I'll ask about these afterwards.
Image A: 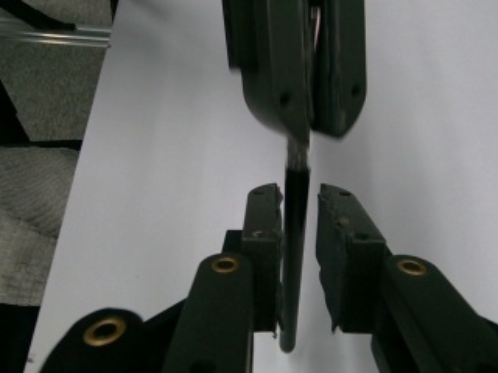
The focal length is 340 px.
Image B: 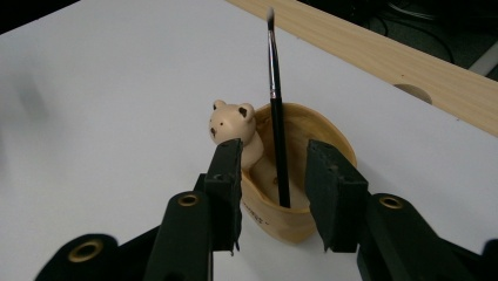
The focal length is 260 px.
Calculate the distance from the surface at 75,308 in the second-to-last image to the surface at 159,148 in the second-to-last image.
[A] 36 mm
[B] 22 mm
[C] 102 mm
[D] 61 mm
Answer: C
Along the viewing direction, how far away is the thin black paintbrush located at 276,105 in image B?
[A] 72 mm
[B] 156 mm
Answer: B
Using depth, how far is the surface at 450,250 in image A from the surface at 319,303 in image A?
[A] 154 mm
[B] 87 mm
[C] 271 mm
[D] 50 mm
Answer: B
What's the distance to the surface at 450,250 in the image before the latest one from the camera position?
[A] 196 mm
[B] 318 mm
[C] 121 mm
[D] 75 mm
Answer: A
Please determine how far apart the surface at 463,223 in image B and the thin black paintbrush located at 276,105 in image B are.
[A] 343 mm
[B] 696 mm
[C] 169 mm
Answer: C
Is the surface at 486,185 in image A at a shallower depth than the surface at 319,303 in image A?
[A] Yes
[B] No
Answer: B
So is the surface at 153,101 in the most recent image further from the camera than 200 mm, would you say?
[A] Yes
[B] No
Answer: A
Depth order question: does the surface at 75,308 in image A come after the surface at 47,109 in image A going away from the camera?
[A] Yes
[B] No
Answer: B
